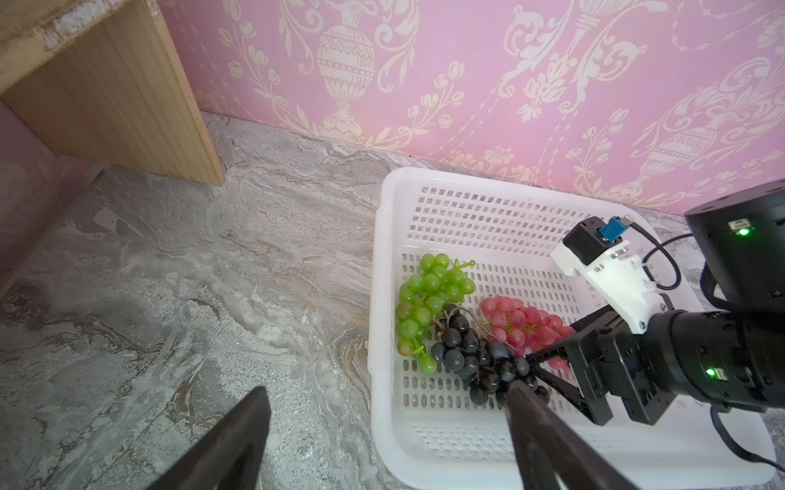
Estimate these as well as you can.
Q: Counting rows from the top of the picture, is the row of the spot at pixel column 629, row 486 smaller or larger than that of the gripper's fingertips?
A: larger
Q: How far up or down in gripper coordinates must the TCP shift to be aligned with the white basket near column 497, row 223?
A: down by 5.6 centimeters
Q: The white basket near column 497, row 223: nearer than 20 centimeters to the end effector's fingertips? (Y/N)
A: N
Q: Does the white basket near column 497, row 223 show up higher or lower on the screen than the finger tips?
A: higher
